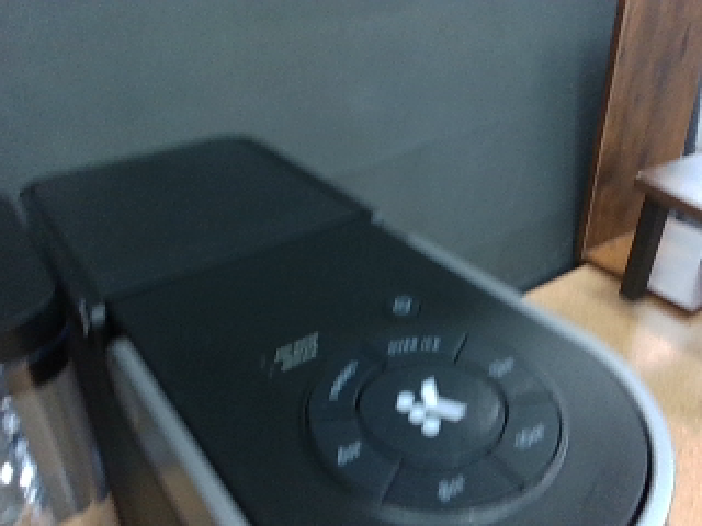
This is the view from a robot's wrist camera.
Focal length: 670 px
The z-distance from the camera to the point at (238, 502) is 6.1in.
Seen from the camera, the point at (615, 325) lies at a depth of 28.6in.
The segment joining the point at (148, 397) and the point at (238, 502) has a length of 1.9in.
The photo places the point at (148, 397) at a depth of 7.4in.
From where the picture was taken, the point at (330, 97) is about 23.0in away.
From where the picture was taken, the point at (466, 244) is about 29.2in away.
Comparing the point at (512, 485) with the point at (42, 154), the nearer to the camera is the point at (512, 485).
